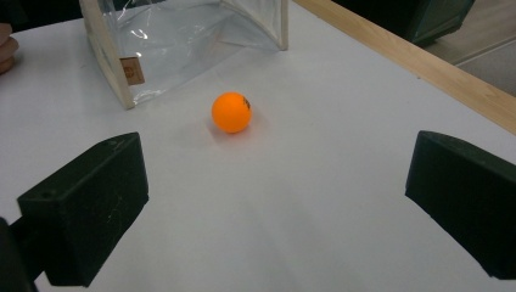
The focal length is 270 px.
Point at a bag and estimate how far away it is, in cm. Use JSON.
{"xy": [160, 39], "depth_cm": 40.2}
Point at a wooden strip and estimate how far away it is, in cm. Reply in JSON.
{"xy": [486, 100], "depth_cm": 32.8}
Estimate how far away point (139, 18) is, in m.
0.445
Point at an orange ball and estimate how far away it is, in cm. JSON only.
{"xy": [231, 112], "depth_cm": 25.4}
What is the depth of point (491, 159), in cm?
6.8
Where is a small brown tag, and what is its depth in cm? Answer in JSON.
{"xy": [133, 72], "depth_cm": 27.9}
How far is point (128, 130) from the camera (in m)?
0.281
